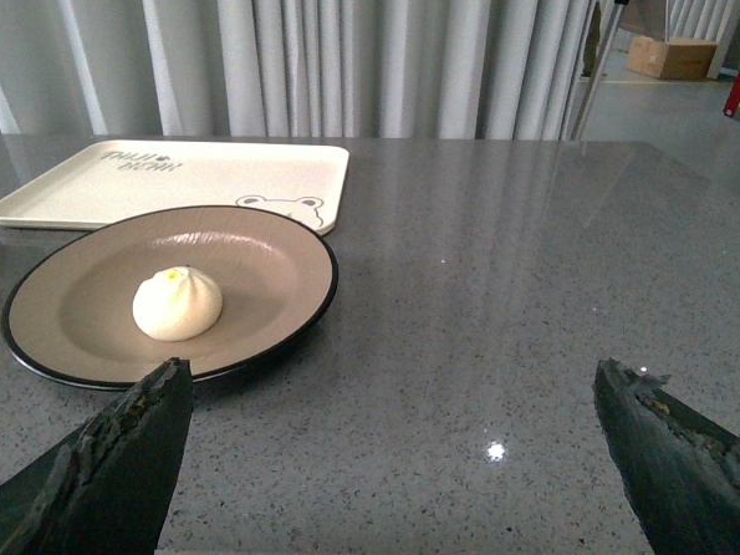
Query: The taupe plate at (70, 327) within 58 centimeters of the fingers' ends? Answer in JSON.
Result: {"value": true}
